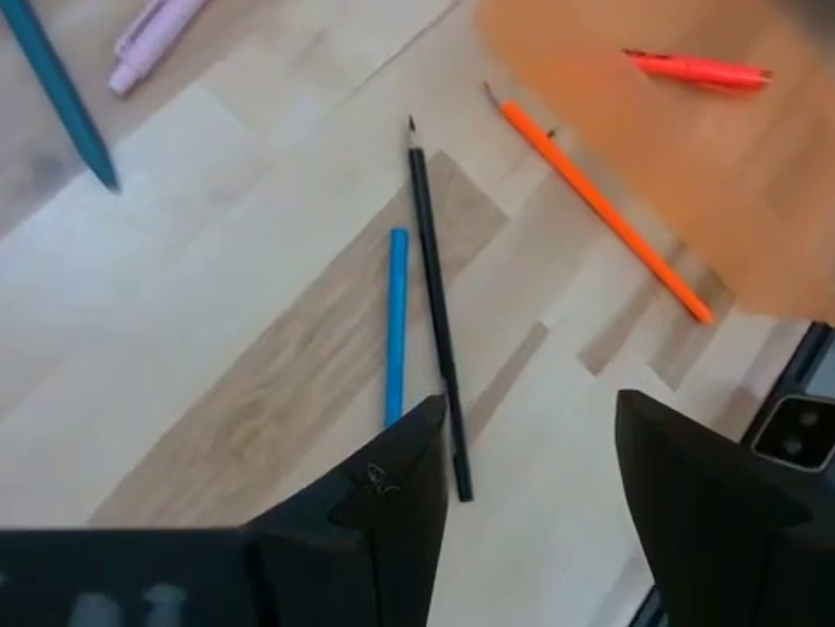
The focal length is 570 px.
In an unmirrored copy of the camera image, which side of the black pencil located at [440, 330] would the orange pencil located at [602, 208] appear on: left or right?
right
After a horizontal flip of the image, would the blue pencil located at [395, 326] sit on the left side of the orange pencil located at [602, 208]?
no
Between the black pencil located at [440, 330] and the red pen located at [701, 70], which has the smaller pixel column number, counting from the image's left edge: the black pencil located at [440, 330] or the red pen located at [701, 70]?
the black pencil
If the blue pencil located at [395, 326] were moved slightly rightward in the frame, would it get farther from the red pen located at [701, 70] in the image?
no
